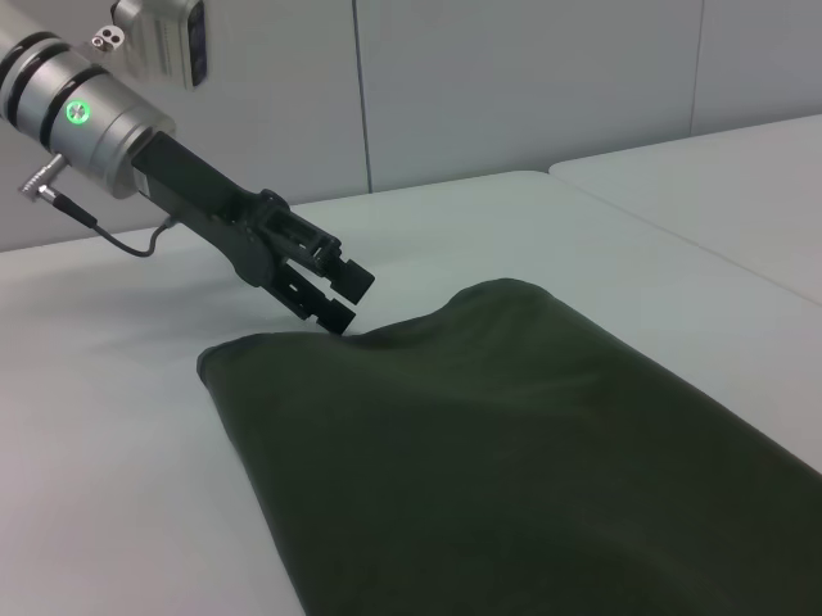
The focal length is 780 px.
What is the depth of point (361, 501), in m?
0.349
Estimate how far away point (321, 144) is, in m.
0.751
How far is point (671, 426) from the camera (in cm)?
39.1
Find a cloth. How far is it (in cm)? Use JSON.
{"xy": [514, 449], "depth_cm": 37.9}
